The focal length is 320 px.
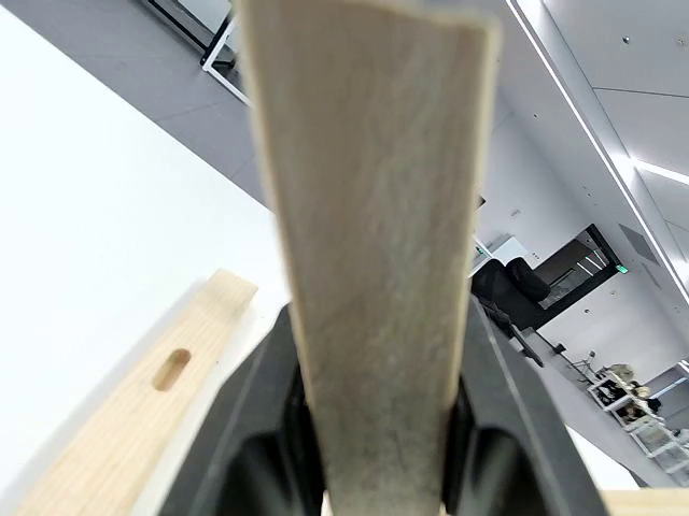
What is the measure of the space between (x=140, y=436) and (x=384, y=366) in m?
0.202

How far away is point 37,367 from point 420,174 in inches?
9.11

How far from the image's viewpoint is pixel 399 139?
1.66 inches

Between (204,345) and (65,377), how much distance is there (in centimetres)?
9.2

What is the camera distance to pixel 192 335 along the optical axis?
263 mm

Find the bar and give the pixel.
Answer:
[366, 247]

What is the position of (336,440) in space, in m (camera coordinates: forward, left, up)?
(0.059, 0.004, -0.030)

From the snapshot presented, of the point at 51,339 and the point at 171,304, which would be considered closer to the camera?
the point at 51,339

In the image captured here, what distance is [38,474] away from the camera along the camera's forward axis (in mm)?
146

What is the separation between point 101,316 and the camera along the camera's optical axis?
220 millimetres

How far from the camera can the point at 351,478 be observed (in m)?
0.062

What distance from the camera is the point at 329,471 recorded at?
0.061m

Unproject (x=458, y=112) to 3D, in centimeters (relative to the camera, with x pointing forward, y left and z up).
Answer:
(4.1, -1.3, 2.1)

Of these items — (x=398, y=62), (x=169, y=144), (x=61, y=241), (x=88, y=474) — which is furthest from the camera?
(x=169, y=144)

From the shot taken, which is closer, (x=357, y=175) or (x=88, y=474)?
(x=357, y=175)

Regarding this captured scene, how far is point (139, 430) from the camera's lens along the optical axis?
0.622 feet

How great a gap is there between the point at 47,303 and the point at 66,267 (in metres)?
0.035

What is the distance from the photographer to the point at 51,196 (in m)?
0.252
